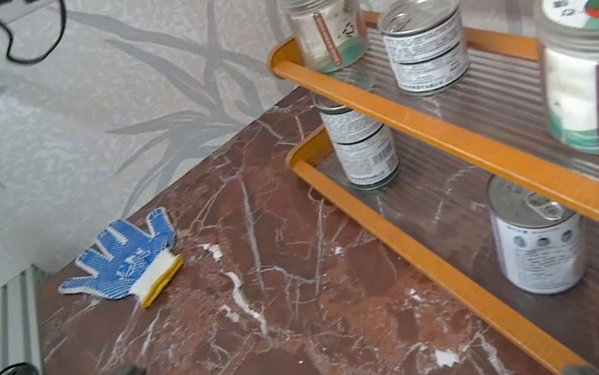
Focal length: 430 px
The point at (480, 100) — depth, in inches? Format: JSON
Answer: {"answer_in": 13.6}
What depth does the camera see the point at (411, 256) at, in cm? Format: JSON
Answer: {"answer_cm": 43.7}
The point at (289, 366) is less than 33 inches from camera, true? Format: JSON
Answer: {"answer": true}
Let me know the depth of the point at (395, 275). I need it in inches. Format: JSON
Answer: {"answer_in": 18.1}
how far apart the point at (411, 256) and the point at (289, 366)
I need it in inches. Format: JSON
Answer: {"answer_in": 6.2}
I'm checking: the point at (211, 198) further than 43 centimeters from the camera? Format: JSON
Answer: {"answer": true}
